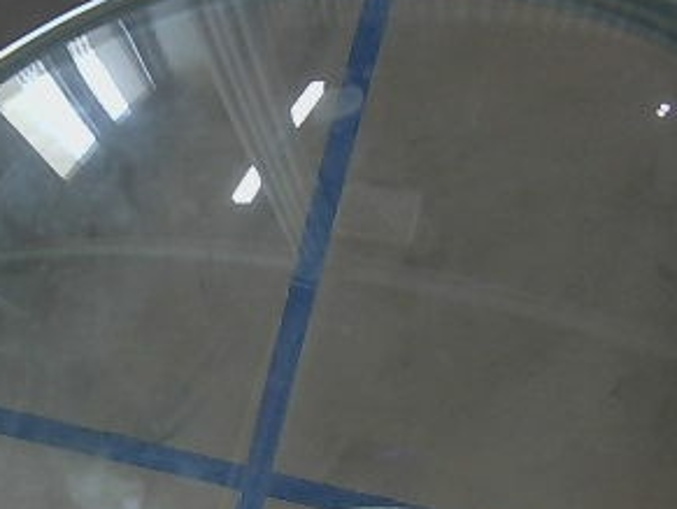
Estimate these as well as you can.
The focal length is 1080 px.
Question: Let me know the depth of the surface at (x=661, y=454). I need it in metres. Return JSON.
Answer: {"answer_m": 0.378}

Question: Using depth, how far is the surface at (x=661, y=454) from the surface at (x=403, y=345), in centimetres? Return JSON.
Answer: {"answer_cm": 10.3}

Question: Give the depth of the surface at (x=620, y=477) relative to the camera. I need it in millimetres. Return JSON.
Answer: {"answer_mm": 383}

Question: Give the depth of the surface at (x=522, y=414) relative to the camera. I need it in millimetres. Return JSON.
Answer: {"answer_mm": 371}

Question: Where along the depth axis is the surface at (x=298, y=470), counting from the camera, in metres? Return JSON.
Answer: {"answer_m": 0.370}

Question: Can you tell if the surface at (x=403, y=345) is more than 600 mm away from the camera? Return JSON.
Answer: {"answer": false}

